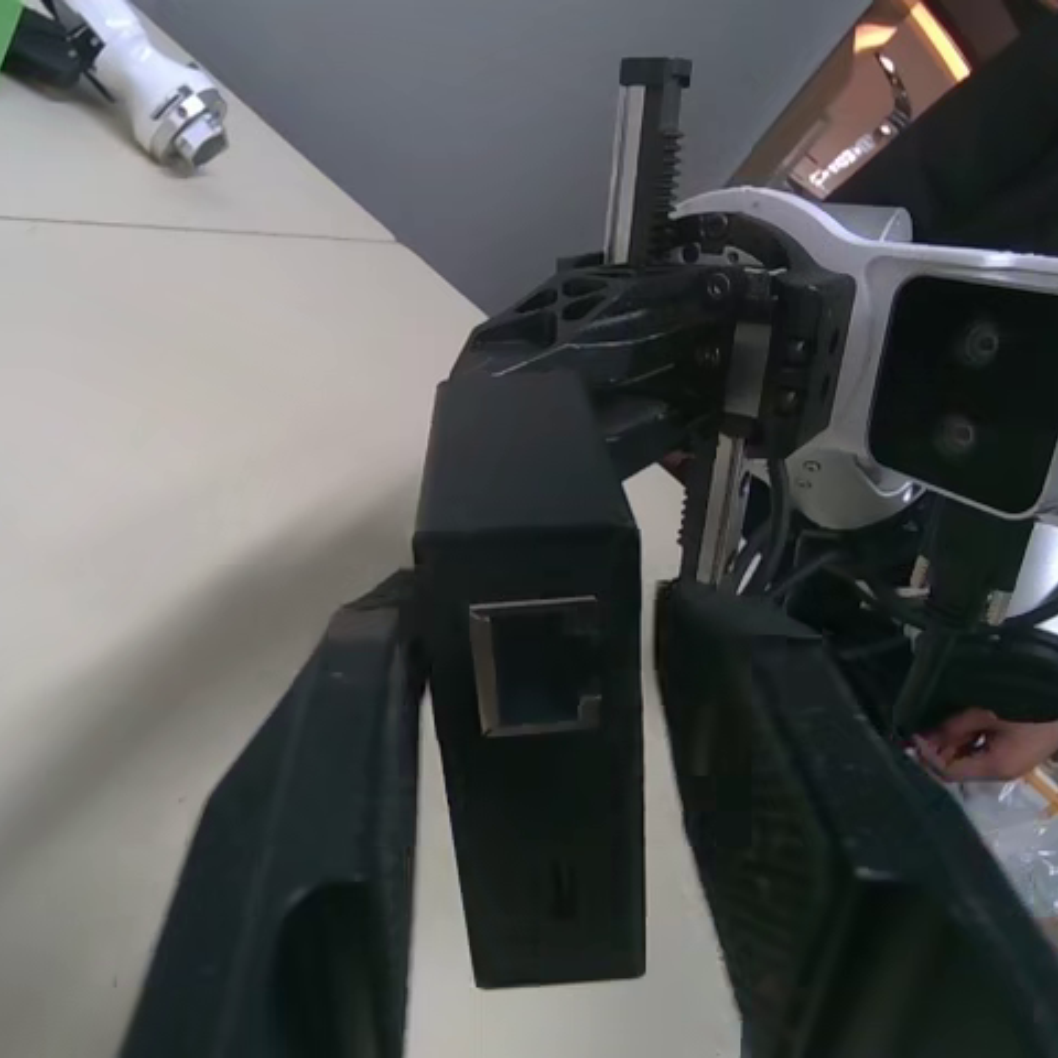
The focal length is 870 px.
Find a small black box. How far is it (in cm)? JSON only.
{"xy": [523, 704], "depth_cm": 9.0}
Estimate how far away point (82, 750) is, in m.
0.197
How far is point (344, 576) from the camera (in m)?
0.311
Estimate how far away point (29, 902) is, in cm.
16.6
